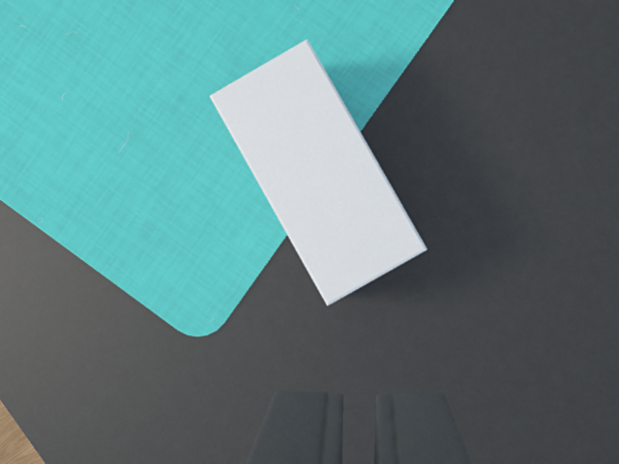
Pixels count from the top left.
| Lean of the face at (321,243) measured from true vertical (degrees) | 90 |
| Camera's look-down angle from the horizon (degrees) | 83 |
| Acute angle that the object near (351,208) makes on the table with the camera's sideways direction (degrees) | 61 |
